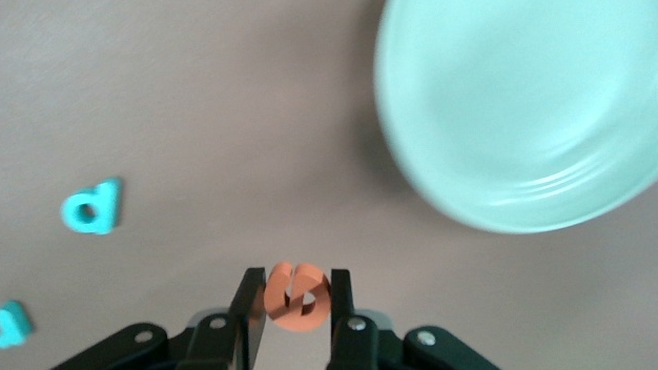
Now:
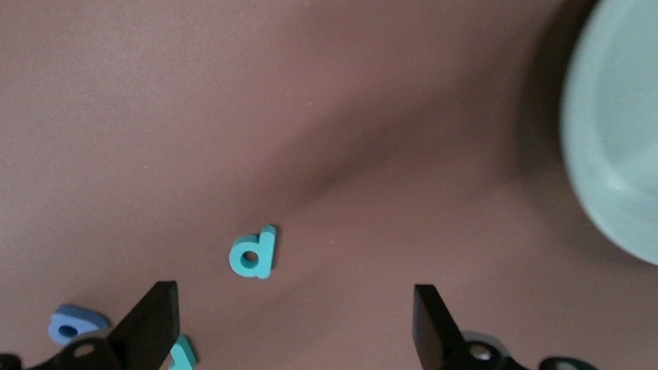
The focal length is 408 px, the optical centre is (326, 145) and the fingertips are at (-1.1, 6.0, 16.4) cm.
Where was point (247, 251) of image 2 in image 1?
[84, 204]
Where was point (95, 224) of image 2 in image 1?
out of view
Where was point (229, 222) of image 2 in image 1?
[67, 172]
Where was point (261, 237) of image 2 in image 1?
[101, 188]
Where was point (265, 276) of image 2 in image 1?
[104, 233]
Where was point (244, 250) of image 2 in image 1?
[81, 202]
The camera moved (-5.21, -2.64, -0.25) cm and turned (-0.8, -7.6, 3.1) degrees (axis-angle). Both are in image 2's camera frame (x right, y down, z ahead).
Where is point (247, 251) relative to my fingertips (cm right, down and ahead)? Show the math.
In image 1: (84, 204)
Lens distortion: small
Corrected for the turn = (84, 204) rotated by (0.8, 7.6, -3.1) degrees = (156, 205)
Parallax in x = 156 - 247 = -91 px
Pixels from centre = 156 - 326 = -170 px
Depth = (focal length * move right - pixels from centre * move ahead) / parallax = (408 * (-5.21) - (-170) * (-0.25)) / (-91) = (-2125.68 - 42.5) / (-91) = -2168.18 / (-91) = 23.8 cm
Right of the camera = (x - centre x) * depth / focal length = (247 - 326) * 23.8 / 408 = -4.6 cm
Down from the camera = (y - centre y) * depth / focal length = (251 - 145) * 23.8 / 408 = 6.2 cm
Offset = (right, down, depth) - fingertips = (-4.6, 6.2, 23.8) - (-1.1, 6.0, 16.4) = (-3.5, 0.2, 7.4) cm
Between the fingers? no
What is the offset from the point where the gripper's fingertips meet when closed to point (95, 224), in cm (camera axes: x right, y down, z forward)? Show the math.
In image 1: out of view, so can't triangulate
Depth ~ 23.4 cm
Right of the camera ~ -13.4 cm
Down from the camera ~ 4.6 cm
Offset = (right, down, depth) - fingertips = (-13.4, 4.6, 23.4) - (-1.1, 6.0, 16.4) = (-12.3, -1.4, 7.0) cm
Between the fingers? no
